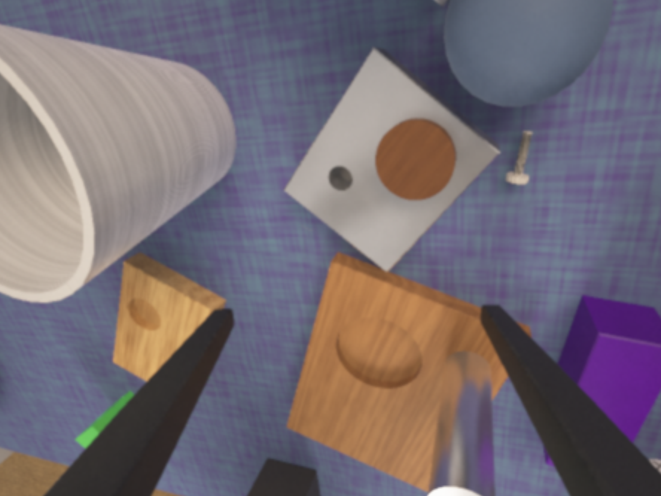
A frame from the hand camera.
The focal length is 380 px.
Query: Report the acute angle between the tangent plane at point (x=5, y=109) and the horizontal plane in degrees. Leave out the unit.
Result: 81
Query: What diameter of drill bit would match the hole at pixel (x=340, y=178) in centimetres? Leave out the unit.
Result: 1
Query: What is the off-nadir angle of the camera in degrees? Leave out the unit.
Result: 33
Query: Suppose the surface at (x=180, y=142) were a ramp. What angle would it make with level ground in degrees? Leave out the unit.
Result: 82
